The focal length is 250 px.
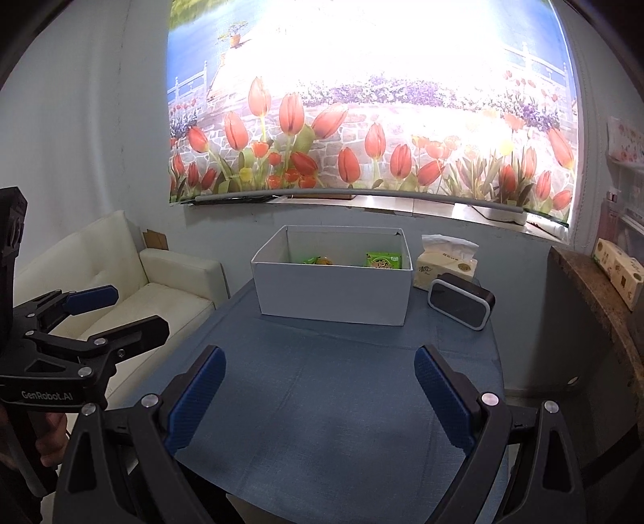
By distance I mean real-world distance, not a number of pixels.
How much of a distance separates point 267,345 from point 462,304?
0.372 metres

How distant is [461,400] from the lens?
2.64 inches

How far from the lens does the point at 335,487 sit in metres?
0.208

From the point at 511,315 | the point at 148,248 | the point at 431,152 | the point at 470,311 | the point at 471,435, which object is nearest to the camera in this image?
the point at 471,435

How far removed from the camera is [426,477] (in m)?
0.201

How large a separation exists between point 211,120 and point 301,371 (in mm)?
803

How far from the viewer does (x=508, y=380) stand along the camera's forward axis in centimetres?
74.1

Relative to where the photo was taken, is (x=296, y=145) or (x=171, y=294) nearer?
(x=296, y=145)

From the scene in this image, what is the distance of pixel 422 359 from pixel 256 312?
43.9 centimetres

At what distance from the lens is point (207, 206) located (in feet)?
2.991

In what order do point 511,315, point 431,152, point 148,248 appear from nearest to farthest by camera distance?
point 431,152, point 511,315, point 148,248

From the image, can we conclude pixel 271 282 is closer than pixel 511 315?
Yes

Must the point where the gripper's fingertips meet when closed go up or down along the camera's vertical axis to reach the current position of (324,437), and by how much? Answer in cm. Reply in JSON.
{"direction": "down", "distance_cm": 16.6}

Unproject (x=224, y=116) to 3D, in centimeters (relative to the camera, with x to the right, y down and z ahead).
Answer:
(-30.0, -52.0, 63.4)

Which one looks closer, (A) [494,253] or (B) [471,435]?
(B) [471,435]

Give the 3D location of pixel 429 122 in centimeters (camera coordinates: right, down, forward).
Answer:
(28.7, -39.9, 49.6)

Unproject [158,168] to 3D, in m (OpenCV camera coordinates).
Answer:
(-0.755, -0.520, 0.919)

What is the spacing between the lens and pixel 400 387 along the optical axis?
0.325 meters

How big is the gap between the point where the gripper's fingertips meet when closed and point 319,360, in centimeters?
27.3

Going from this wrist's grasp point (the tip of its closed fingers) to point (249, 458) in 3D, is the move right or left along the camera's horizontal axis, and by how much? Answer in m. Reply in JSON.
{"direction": "left", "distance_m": 0.086}

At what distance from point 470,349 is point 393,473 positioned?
259 millimetres

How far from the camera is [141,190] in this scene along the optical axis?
3.390 ft

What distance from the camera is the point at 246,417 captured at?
29.5 cm

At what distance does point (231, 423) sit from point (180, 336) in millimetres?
710

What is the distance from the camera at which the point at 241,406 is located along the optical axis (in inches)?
12.29

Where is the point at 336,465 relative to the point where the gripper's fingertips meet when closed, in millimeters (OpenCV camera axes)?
(22, 187, 104)

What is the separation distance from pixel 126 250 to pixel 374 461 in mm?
1396
